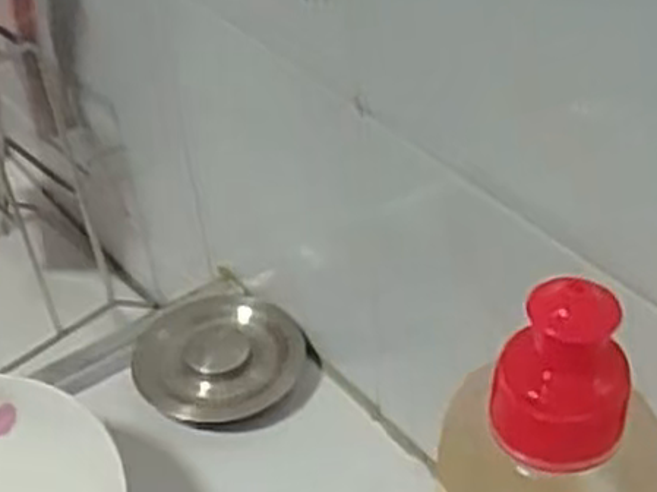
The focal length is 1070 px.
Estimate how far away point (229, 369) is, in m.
0.522
